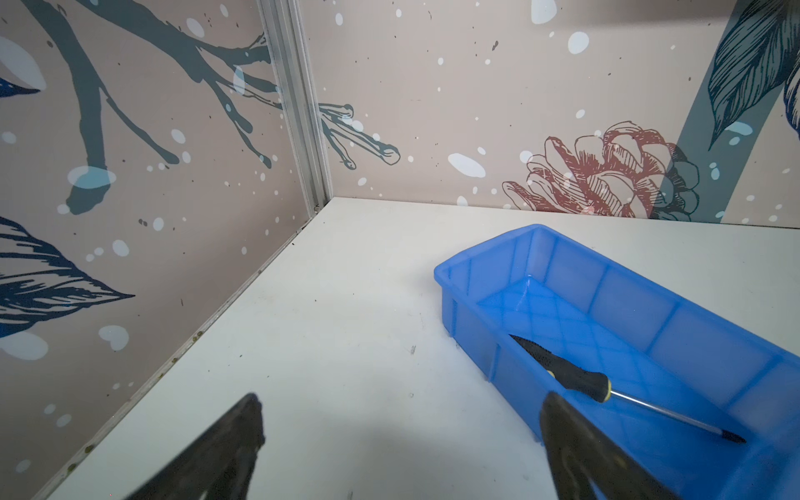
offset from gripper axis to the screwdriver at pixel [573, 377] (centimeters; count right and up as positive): (13, -8)
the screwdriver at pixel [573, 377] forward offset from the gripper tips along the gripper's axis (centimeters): 8
